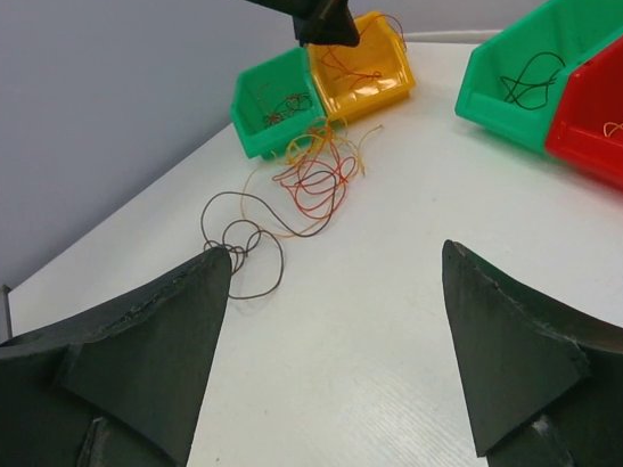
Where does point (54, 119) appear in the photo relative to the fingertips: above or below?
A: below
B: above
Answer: B
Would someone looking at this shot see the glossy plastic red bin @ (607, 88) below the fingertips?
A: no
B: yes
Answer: A
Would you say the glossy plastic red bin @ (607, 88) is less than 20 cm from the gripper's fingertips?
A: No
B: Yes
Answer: A
